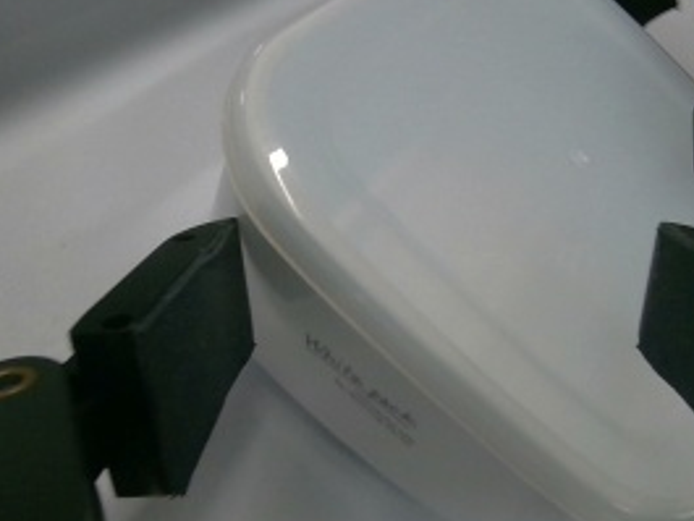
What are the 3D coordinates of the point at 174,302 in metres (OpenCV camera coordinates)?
(-0.023, 0.006, 0.080)

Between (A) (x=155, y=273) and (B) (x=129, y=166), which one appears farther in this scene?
(B) (x=129, y=166)

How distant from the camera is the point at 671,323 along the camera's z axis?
8.8 centimetres

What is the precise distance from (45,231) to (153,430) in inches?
3.20

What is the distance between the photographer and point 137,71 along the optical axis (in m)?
0.166

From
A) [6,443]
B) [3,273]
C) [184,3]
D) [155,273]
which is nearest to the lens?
[6,443]

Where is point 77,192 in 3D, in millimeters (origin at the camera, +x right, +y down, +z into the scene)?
(-64, -16, 145)

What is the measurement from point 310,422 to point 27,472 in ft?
0.280

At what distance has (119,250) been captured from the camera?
0.464ft

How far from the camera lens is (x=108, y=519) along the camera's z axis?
0.379ft

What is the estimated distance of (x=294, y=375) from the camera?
0.132 meters

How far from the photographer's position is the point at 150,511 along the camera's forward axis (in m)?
0.119

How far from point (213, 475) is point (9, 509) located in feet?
0.250

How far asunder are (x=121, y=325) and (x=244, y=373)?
0.217 ft

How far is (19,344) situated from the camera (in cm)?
12.5

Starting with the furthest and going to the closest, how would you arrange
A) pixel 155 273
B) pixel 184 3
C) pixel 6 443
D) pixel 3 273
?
pixel 184 3, pixel 3 273, pixel 155 273, pixel 6 443

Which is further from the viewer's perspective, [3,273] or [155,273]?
[3,273]

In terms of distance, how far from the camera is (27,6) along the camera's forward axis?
16.4 centimetres

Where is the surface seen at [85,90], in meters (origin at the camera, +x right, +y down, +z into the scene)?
(-0.068, -0.045, 0.158)

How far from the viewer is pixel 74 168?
14.7 centimetres

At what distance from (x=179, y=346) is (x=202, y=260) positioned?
0.015 metres

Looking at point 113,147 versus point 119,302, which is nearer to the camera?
point 119,302

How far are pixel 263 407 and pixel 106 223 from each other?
0.058m
